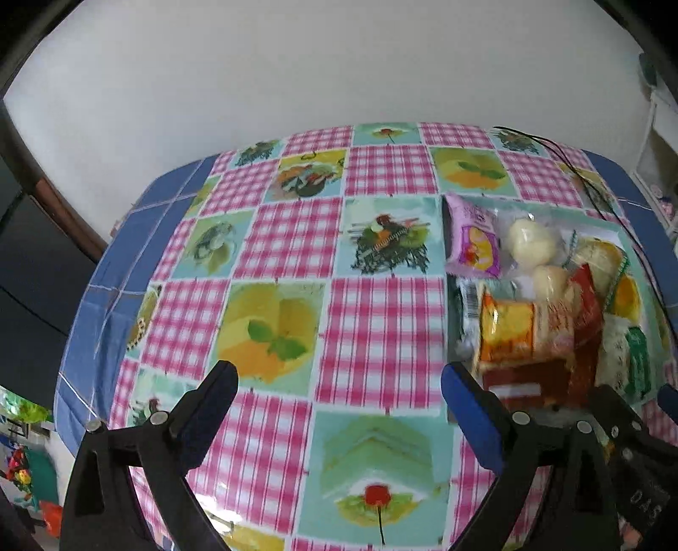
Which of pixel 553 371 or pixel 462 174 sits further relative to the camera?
pixel 462 174

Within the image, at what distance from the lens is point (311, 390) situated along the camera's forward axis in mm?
210

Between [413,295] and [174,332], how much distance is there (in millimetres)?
278

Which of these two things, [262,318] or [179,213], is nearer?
[262,318]

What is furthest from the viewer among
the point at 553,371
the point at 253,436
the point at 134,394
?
the point at 134,394

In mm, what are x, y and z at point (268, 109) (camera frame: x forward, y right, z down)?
(415, -139, -364)

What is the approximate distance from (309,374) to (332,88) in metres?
0.470

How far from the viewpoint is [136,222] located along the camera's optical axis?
1.473 ft

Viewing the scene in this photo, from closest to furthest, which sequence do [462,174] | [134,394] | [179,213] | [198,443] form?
[198,443] → [134,394] → [462,174] → [179,213]

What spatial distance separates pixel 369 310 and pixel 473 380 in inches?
6.09

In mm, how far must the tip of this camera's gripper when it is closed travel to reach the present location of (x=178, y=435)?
87

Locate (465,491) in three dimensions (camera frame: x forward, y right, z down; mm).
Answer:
(139, 99, 154)

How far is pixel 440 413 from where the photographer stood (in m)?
0.181

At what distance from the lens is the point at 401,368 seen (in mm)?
207

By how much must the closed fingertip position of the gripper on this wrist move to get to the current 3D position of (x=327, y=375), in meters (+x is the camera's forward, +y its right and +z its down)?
(0.085, -0.008, 0.037)

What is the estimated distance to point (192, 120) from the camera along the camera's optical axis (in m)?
0.442

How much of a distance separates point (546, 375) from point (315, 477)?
7.79 inches

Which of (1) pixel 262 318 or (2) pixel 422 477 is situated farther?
(1) pixel 262 318

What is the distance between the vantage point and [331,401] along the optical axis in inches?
7.97

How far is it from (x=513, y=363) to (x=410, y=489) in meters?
0.121

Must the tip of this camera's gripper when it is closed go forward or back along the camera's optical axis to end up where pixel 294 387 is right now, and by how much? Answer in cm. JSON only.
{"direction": "forward", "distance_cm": 8.4}

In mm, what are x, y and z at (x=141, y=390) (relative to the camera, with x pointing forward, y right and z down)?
(238, -243, 123)

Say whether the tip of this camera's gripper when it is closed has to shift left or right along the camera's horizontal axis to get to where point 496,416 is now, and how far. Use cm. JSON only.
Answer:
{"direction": "right", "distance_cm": 5.1}

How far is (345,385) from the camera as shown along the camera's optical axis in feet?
0.682

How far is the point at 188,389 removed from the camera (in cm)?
23.0

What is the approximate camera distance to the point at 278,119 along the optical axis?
0.432m

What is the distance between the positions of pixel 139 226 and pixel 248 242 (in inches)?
13.60
